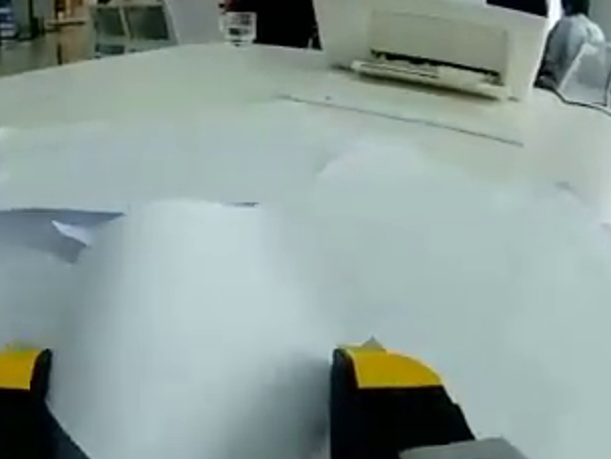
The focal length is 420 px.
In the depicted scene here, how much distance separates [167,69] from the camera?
24.04 inches

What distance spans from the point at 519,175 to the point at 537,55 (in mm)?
425

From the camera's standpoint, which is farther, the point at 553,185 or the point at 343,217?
the point at 553,185

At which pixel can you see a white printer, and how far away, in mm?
[431,43], 672 mm

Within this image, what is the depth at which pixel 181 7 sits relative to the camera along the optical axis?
141.7cm

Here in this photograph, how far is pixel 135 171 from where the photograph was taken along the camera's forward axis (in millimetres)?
243

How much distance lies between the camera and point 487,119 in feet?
1.552

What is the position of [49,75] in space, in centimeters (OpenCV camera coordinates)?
(-39.1, -23.6, 53.3)

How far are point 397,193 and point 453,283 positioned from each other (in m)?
0.090

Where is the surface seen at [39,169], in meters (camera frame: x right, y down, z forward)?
(-0.168, -0.035, 0.227)

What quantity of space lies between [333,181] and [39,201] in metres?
0.172

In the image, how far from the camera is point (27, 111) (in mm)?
347

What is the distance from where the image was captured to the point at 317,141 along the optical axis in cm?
32.9

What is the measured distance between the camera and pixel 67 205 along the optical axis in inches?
7.57

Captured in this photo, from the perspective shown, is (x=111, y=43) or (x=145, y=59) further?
(x=111, y=43)

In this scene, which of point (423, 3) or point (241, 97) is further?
point (423, 3)

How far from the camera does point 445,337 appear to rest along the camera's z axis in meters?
0.145

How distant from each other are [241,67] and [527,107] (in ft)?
1.590
